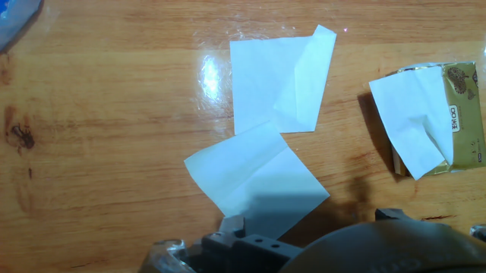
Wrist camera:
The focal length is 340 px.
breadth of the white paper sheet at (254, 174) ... 11.5 cm
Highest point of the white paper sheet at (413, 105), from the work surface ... 6.7 cm
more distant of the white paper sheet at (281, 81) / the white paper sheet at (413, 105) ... the white paper sheet at (281, 81)
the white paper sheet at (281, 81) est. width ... 11.5 cm
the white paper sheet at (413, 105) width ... 6.5 cm
